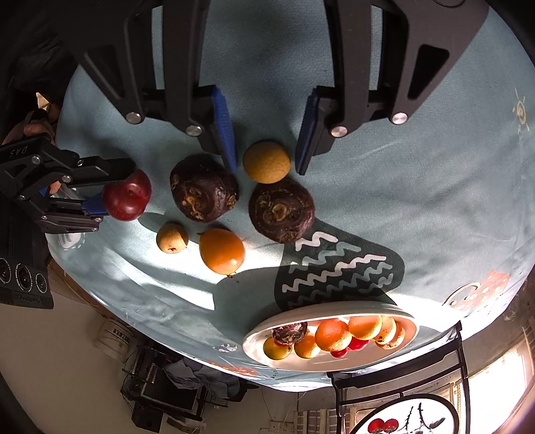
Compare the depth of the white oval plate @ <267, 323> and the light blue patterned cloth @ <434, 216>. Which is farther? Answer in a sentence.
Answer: Looking at the white oval plate @ <267, 323> and the light blue patterned cloth @ <434, 216>, the one further back is the white oval plate.
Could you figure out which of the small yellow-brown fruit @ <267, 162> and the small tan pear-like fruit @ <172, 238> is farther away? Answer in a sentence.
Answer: Of the two, the small yellow-brown fruit @ <267, 162> and the small tan pear-like fruit @ <172, 238>, the farther is the small tan pear-like fruit.
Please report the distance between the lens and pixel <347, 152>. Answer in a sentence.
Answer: The camera sees pixel <347, 152> at a depth of 12.1 cm.
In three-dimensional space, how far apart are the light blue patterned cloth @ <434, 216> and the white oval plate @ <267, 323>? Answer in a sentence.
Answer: The vector from the light blue patterned cloth @ <434, 216> to the white oval plate @ <267, 323> has a length of 19.8 cm.
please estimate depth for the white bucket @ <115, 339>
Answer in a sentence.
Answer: In this image, the depth of the white bucket @ <115, 339> is roughly 87.1 cm.
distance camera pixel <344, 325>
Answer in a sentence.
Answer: The depth of pixel <344, 325> is 21.1 cm.
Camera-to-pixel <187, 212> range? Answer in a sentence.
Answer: The z-distance from the camera to pixel <187, 212> is 13.4 cm.
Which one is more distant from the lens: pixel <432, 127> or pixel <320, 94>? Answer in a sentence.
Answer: For pixel <432, 127> versus pixel <320, 94>, the deeper object is pixel <432, 127>.
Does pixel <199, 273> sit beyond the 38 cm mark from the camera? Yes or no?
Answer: no
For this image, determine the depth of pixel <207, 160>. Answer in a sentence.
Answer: The depth of pixel <207, 160> is 12.4 cm.
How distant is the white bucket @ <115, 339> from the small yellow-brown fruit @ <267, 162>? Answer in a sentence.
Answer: distance from the small yellow-brown fruit @ <267, 162> to the white bucket @ <115, 339> is roughly 146.4 cm
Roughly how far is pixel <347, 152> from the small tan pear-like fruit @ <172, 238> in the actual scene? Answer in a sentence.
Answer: The distance separating pixel <347, 152> and the small tan pear-like fruit @ <172, 238> is roughly 14.5 cm.
